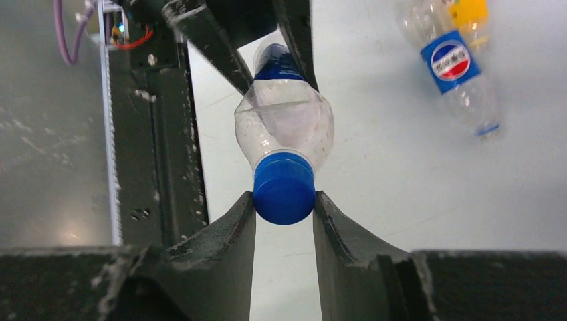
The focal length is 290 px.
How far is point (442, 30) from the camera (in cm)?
42.7
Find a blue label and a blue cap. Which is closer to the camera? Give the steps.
Blue label: at (445, 55), depth: about 41.3 cm
Blue cap: at (284, 180), depth: about 13.0 cm
Comparison: 13.0 < 41.3
Closer to the camera: blue cap
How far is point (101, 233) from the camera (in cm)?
40.0
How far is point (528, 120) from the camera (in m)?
0.451
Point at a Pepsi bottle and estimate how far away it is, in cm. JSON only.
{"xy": [428, 27], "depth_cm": 44.5}
